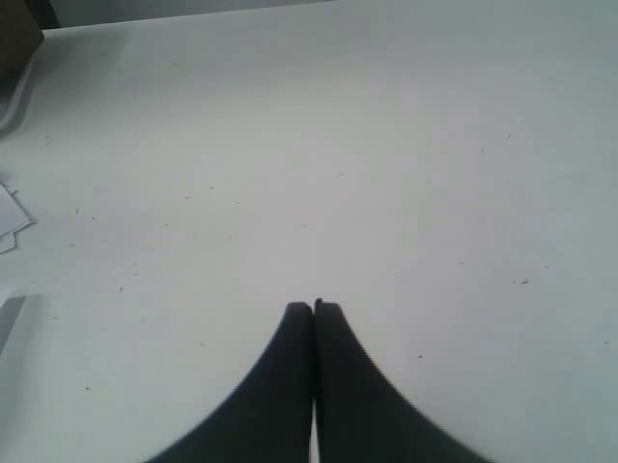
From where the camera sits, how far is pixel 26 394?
0.25 m

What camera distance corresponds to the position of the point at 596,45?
19.68 inches

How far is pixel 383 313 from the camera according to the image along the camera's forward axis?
0.27 meters

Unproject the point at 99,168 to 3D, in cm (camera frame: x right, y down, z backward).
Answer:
(-17.5, -3.5, -40.4)

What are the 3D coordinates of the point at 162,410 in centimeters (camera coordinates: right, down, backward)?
(-7.2, 10.0, -24.0)

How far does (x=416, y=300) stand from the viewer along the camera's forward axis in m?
0.28

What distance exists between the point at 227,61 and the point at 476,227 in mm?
355

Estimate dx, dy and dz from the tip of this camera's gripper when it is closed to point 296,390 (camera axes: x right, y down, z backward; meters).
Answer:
(-0.003, -0.002, 0.041)

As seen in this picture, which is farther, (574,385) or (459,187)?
(459,187)

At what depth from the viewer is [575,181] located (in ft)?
1.13

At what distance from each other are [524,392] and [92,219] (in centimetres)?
30.2

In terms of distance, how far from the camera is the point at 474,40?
1.749ft

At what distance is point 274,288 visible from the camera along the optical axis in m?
0.29

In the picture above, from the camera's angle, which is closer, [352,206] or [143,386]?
[143,386]

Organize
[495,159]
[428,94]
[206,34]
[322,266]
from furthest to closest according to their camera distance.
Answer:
[206,34]
[428,94]
[495,159]
[322,266]

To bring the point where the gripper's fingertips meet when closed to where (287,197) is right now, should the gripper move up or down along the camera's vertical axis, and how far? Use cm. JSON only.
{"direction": "up", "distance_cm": 4.2}

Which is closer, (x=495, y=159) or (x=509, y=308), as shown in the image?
(x=509, y=308)

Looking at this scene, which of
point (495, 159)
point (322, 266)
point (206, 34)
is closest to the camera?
point (322, 266)

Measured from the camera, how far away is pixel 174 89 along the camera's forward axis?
0.50m

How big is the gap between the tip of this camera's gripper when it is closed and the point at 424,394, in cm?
14.0

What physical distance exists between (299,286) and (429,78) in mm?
286

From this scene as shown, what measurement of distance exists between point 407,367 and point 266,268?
107 millimetres

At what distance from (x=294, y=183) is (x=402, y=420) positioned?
30.3cm

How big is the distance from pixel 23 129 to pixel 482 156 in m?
0.42

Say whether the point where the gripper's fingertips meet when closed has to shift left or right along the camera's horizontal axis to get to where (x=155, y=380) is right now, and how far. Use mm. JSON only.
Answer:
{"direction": "left", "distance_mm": 81}

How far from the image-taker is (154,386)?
25.0 centimetres

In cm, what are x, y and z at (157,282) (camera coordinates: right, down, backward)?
(-9.5, 4.6, -30.4)
